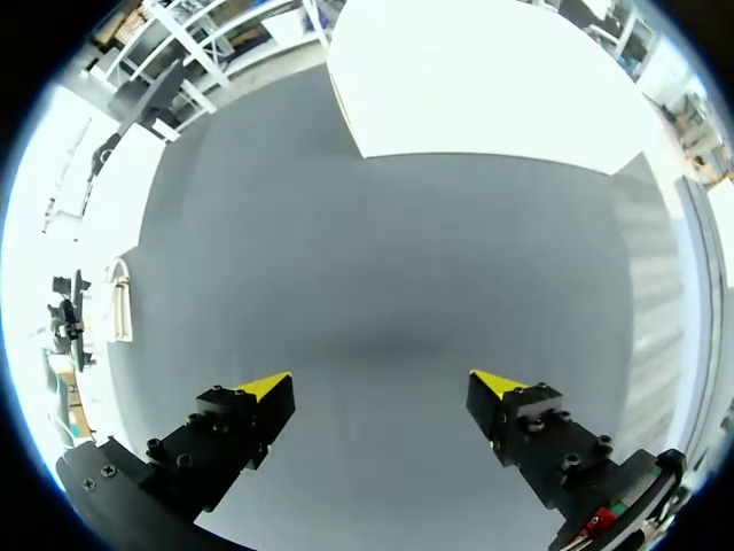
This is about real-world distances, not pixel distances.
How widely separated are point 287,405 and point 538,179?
1.072 ft

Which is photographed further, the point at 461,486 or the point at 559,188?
the point at 559,188

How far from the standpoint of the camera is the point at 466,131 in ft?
0.71

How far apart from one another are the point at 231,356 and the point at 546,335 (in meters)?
0.37

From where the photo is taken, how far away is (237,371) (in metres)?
0.26

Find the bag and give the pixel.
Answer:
(118, 301)

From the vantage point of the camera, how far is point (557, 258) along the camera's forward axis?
21.4cm

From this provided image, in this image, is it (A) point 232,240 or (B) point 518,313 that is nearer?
(B) point 518,313

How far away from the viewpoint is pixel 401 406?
22.2 centimetres

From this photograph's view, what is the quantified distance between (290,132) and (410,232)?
0.25 metres

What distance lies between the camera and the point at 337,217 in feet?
0.86

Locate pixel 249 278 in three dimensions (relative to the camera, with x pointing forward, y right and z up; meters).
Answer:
(0.271, -0.161, 0.008)

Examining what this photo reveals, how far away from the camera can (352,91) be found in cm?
16.6

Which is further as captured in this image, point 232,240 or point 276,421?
point 232,240

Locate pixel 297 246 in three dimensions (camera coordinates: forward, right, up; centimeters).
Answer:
(26.5, -9.3, 4.4)

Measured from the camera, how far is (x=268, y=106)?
32.0 cm

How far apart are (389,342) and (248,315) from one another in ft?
0.57

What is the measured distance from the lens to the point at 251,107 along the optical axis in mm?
331
